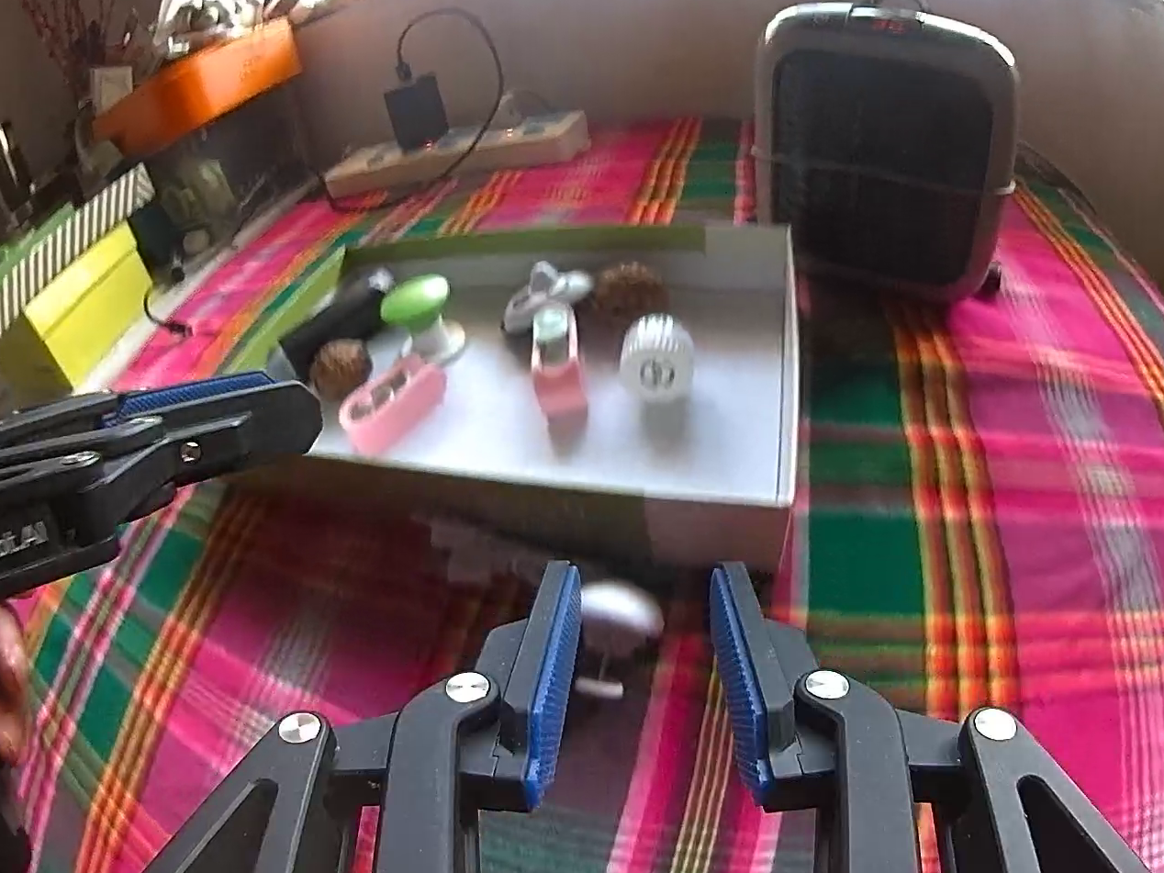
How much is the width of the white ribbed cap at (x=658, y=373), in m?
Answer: 0.026 m
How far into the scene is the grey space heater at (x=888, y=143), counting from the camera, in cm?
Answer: It's 19.2 cm away.
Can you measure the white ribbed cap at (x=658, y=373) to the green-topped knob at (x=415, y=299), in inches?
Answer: Around 4.5 in, point to point.
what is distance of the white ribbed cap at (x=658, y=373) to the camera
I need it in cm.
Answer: Maybe 20.2 cm.
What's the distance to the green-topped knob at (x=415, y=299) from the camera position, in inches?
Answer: Close to 9.0 in.
